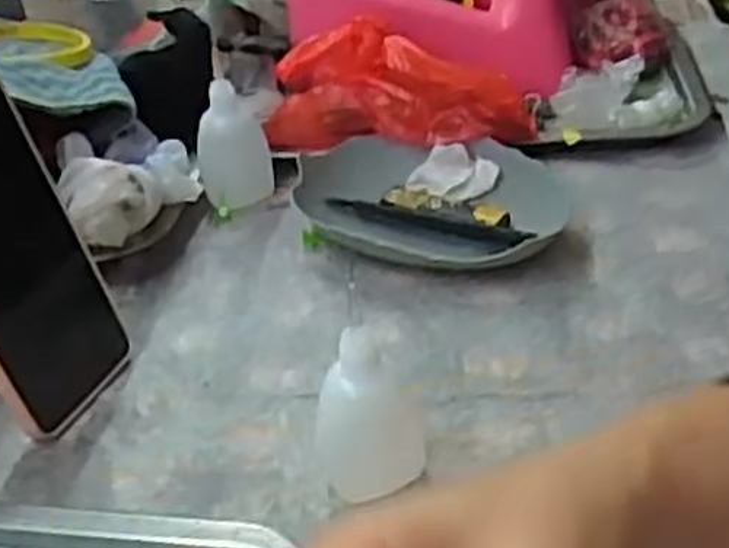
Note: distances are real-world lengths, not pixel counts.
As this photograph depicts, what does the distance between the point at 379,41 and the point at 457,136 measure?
7.6cm

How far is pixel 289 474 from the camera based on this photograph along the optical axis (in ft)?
1.459

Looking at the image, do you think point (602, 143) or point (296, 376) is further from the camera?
point (602, 143)

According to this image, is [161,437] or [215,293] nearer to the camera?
[161,437]

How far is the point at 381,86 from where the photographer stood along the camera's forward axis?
2.050 feet

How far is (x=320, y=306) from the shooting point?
1.806 feet

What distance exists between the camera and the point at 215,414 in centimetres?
48.6

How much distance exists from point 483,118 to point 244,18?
0.234 meters

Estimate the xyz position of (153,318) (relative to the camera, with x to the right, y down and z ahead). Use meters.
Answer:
(-0.114, 0.024, 0.556)

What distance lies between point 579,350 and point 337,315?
128 millimetres

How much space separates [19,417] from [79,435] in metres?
0.029

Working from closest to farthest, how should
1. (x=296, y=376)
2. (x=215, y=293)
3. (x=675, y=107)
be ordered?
(x=296, y=376), (x=215, y=293), (x=675, y=107)

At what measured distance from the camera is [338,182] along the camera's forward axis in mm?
622

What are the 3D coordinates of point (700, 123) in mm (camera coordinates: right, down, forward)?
(209, -94, 635)

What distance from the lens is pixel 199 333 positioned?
21.47 inches

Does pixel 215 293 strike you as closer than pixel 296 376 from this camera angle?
No

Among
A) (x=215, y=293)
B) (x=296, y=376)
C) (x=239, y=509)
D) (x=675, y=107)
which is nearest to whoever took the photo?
(x=239, y=509)

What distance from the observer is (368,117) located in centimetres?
64.6

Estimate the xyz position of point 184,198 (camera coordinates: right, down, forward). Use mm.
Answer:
(-108, -45, 613)

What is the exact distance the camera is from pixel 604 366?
478 mm

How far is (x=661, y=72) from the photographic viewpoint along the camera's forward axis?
2.299 feet

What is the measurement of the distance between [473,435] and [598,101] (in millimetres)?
282

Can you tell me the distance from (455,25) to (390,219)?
0.169 m
